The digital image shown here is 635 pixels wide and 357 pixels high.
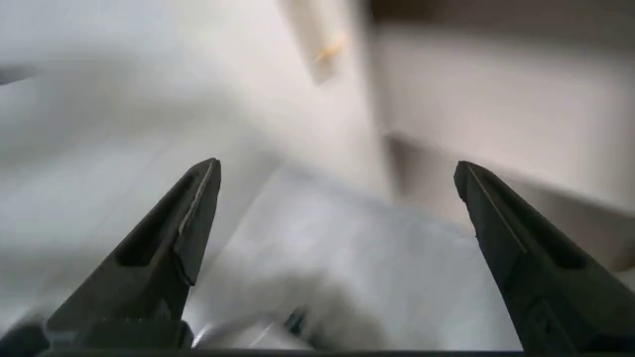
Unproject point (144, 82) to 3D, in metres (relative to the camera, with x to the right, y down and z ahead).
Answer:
(-0.328, -0.182, 0.620)

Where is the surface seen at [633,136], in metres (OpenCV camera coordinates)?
(0.397, -0.052, 0.402)

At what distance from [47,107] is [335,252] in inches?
26.63

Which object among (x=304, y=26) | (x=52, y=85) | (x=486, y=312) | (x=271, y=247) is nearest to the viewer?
(x=304, y=26)

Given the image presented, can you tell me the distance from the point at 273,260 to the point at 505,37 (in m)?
0.75

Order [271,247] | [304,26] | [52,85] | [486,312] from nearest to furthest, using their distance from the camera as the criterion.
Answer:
1. [304,26]
2. [52,85]
3. [486,312]
4. [271,247]

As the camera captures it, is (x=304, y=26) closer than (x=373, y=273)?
Yes

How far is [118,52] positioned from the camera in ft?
1.86

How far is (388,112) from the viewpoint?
534mm

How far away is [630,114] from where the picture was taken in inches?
16.38

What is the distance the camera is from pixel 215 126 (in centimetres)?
78.8

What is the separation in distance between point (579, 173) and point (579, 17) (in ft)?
0.92

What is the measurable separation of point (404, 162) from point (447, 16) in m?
0.32

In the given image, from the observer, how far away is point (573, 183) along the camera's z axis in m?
0.40

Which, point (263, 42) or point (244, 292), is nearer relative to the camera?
point (263, 42)

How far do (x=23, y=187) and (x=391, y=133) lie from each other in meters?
0.62

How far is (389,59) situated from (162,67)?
0.44 m

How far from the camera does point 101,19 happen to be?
529 millimetres

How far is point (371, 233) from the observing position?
0.86 m

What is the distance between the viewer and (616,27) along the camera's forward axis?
47.9 cm

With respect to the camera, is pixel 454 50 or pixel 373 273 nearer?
pixel 454 50

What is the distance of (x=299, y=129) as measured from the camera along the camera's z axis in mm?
655

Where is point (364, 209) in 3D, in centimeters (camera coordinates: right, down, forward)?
(13.5, 8.8, 89.6)
